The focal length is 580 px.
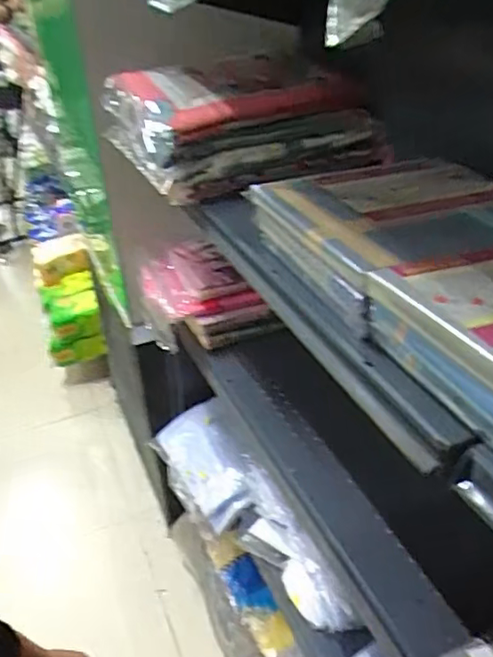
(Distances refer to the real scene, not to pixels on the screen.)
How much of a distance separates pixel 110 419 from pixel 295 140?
6.111ft

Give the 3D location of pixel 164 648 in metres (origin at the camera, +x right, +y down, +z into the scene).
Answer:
(-0.224, 0.874, 1.600)

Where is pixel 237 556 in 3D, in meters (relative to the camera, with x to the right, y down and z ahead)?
(-0.024, 0.594, 1.520)

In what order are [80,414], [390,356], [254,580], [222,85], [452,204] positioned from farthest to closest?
[80,414]
[254,580]
[222,85]
[452,204]
[390,356]

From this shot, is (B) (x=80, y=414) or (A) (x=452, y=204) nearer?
(A) (x=452, y=204)

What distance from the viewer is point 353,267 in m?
0.546

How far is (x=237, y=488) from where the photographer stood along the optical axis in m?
1.262

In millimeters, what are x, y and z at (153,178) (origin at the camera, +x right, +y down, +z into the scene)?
(-148, -239, 933)

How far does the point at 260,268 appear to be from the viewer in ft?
2.490

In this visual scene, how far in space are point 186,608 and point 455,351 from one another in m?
1.440

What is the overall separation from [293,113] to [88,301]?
1.796m

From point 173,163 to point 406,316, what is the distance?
554 millimetres

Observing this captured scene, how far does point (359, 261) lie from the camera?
54.6 cm

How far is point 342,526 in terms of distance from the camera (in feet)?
2.692

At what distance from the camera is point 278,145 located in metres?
0.987

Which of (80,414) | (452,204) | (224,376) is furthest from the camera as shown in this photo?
(80,414)

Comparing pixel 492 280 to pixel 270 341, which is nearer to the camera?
pixel 492 280

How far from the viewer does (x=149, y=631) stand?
1.677m

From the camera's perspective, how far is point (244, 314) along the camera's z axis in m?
1.170

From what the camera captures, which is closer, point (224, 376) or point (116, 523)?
point (224, 376)

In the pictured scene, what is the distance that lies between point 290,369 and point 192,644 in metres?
0.883

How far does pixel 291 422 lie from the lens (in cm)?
100.7

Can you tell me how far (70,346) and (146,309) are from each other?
142.2 cm
